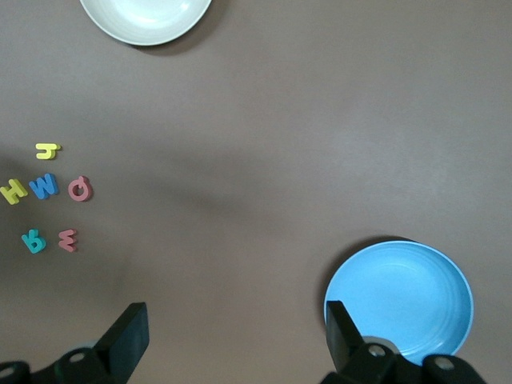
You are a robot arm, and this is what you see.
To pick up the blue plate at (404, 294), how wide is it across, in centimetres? About 18.8 cm across.
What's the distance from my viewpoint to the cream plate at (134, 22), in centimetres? Close to 42.9 cm.
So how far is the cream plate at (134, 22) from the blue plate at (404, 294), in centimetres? Straight line: 54.2 cm.
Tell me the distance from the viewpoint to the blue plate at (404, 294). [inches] That's 17.2 in.
